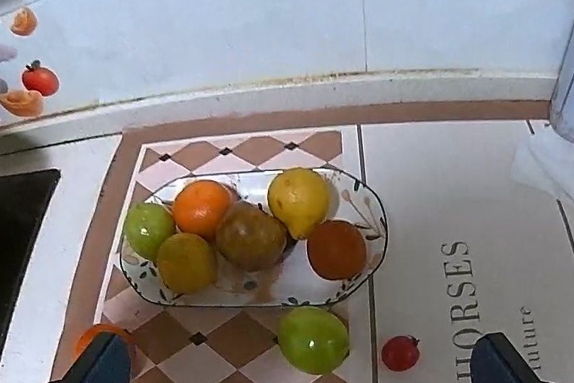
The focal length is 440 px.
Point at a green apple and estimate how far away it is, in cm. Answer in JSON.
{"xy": [311, 335], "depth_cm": 34.4}
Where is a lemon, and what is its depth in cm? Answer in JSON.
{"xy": [300, 194], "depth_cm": 41.0}
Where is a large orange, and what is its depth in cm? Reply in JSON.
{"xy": [201, 203], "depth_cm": 42.8}
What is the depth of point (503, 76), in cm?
50.5
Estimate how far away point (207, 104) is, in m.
0.56
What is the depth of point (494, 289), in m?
0.39
